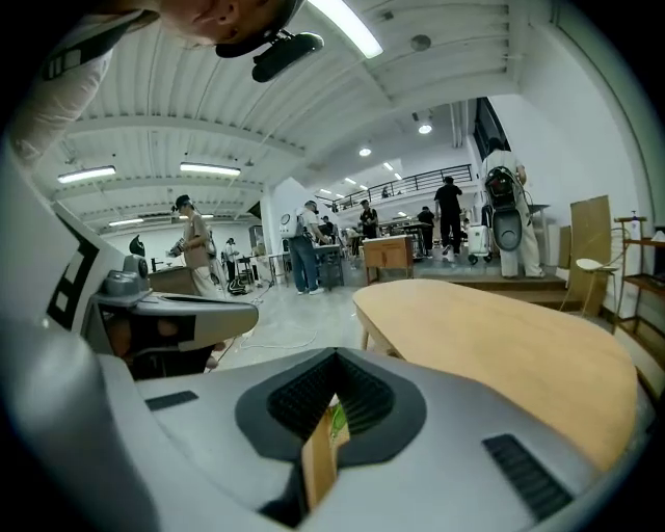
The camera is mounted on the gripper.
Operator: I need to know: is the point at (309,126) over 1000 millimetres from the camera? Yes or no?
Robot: Yes.
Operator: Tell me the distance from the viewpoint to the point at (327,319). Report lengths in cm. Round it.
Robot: Roughly 158 centimetres.
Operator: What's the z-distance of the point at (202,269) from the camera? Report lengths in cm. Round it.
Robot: About 156 centimetres from the camera.
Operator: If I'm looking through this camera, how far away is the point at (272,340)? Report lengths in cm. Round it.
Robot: That's 125 centimetres.
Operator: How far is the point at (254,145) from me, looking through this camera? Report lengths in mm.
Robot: Depth: 2331 millimetres.
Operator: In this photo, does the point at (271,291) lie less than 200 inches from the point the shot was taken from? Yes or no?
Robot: Yes.
